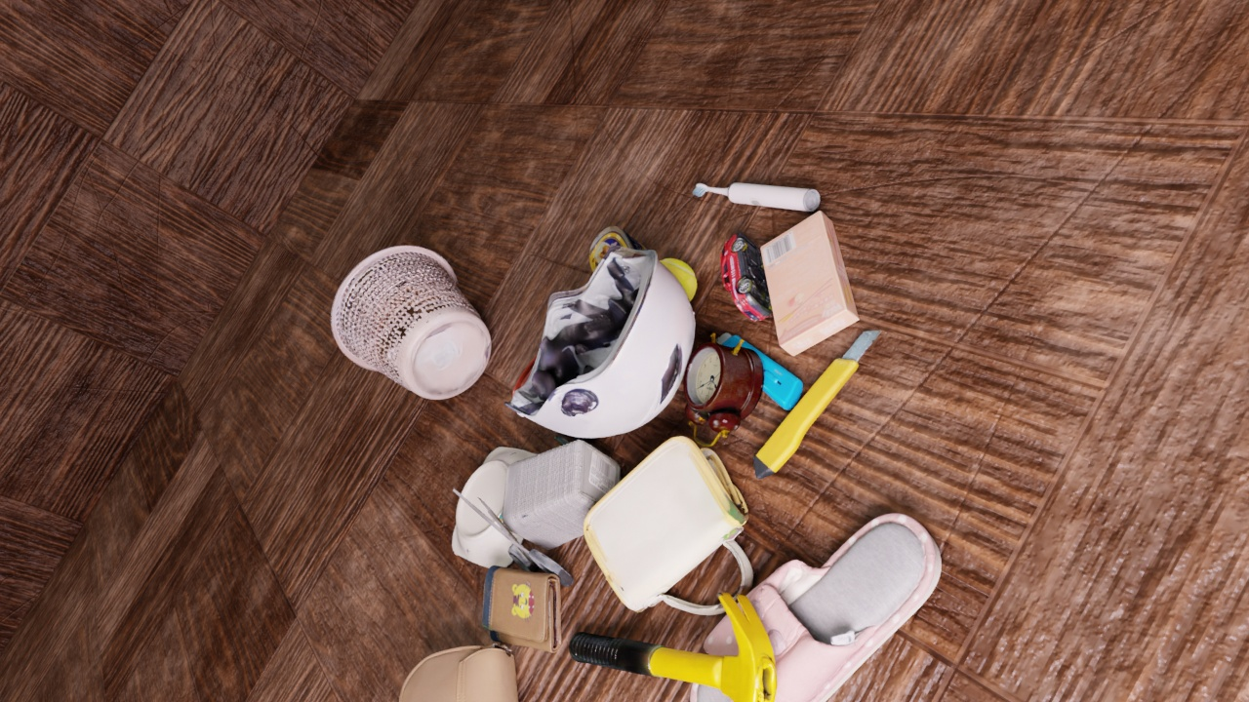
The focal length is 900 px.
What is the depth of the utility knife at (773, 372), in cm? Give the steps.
Edges: (723, 332), (798, 401)
Physical size parallel to the image plane ≈ 11.2 cm
Apparent size = √((798 - 723)² + (401 - 332)²) = 102 px
Depth = focal length · physical size / apparent size = 900 · 11.2 / 102 = 98.8 cm
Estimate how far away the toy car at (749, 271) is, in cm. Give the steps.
Edges: (736, 233), (753, 321)
Physical size parallel to the image plane ≈ 10.4 cm
Apparent size = √((753 - 736)² + (321 - 233)²) = 90 px
Depth = focal length · physical size / apparent size = 900 · 10.4 / 90 = 104.0 cm
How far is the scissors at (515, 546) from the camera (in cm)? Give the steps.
Edges: (454, 490), (568, 586)
Physical size parallel to the image plane ≈ 17.2 cm
Apparent size = √((568 - 454)² + (586 - 490)²) = 149 px
Depth = focal length · physical size / apparent size = 900 · 17.2 / 149 = 103.9 cm
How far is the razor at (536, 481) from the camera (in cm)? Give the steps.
Edges: (541, 452), (541, 530)
Physical size parallel to the image plane ≈ 9.9 cm
Apparent size = 530 - 452 = 78 px
Depth = focal length · physical size / apparent size = 900 · 9.9 / 78 = 114.2 cm
